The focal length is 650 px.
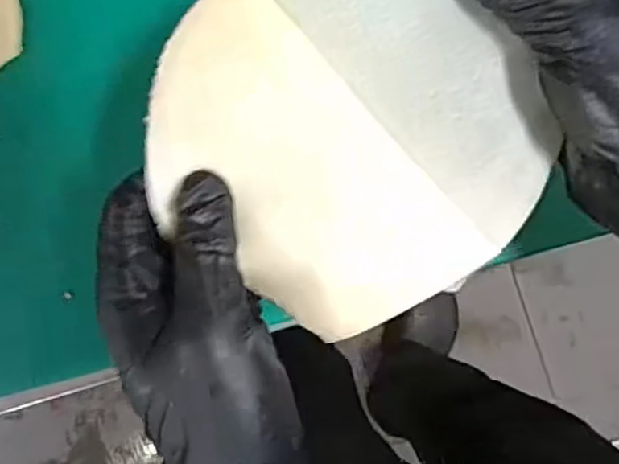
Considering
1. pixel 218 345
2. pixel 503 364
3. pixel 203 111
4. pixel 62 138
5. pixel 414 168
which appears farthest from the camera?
pixel 503 364

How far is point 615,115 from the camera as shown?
242mm

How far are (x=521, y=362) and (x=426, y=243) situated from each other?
1055mm

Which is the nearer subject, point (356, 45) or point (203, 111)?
point (203, 111)

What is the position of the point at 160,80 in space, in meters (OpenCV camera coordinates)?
(-0.057, -0.059, 0.240)

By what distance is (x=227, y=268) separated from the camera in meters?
0.22

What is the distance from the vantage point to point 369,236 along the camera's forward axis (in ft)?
0.85

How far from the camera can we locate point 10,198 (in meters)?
0.32

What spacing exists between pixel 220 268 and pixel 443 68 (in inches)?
4.94

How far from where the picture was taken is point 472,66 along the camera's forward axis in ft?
0.90

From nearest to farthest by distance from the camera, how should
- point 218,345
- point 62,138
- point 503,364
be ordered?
point 218,345
point 62,138
point 503,364

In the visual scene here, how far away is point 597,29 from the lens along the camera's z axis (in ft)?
0.80

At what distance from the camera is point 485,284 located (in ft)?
4.15

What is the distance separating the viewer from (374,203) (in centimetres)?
26.5

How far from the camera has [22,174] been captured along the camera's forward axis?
0.32 metres

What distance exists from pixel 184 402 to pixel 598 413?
0.88 meters

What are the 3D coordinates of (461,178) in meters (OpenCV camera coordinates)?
(0.057, -0.022, 0.270)

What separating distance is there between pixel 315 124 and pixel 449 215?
2.47 inches

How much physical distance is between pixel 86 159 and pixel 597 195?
228mm

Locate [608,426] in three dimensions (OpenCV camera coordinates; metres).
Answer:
(0.377, 0.252, 0.959)

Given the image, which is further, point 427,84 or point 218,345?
point 427,84

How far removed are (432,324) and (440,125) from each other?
2.978ft

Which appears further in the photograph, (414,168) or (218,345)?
(414,168)
